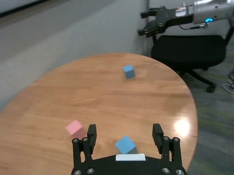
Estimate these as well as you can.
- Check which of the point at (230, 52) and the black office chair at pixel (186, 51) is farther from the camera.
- The point at (230, 52).
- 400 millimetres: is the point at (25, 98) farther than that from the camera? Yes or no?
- Yes.
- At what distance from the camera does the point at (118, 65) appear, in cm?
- 53.6 centimetres.
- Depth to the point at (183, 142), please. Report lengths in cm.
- 28.1 centimetres.
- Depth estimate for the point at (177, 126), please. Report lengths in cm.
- 31.0 centimetres.
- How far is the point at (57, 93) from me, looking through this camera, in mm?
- 489 millimetres.
